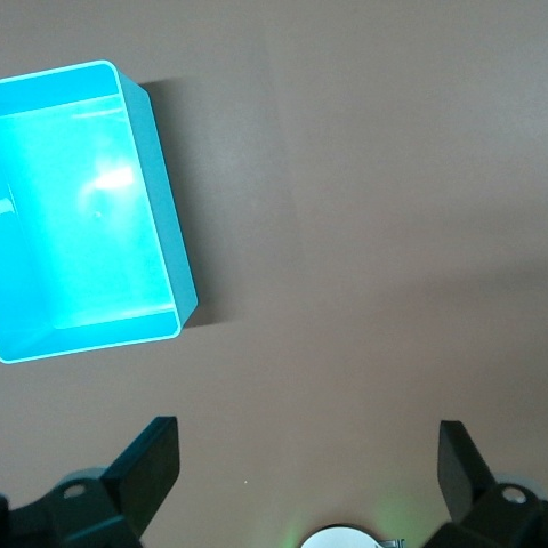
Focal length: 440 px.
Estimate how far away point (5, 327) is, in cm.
57.5
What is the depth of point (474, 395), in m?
0.66
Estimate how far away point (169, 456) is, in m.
0.14
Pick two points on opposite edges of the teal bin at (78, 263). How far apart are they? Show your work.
Real size ≈ 33.0 cm
Edges: (41, 72), (94, 348)
Size in the image = √((94 - 41)² + (348 - 72)²) = 281 px
